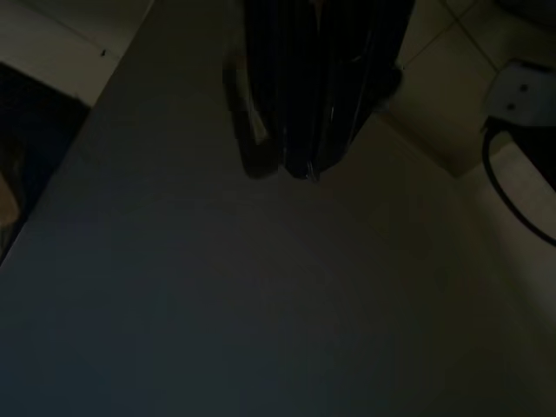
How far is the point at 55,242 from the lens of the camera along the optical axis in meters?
0.22

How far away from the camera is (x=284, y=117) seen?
0.273 ft

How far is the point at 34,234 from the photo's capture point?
216 mm

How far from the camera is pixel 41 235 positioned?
218 mm

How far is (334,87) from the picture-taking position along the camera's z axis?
0.07 metres

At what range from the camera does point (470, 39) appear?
0.78 m

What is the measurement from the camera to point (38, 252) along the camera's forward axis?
0.697ft
